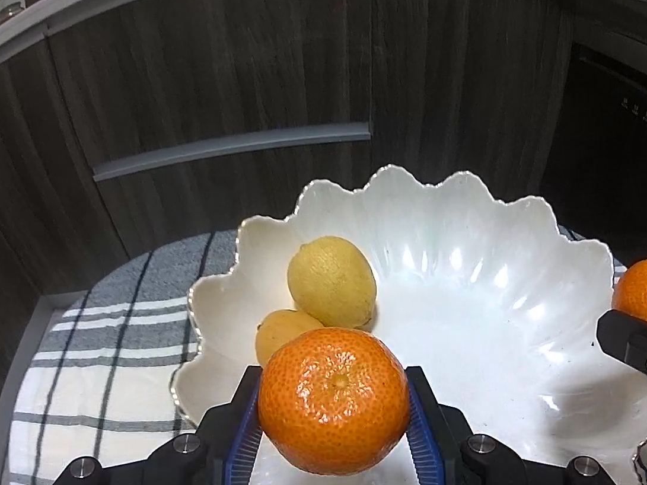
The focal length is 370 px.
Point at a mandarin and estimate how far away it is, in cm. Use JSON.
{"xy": [332, 392], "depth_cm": 9.1}
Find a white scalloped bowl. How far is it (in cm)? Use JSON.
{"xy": [487, 298], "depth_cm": 26.3}
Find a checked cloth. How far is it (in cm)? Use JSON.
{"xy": [95, 389], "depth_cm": 22.7}
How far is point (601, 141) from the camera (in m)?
0.497
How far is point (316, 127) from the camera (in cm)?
64.5
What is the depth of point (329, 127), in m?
0.647
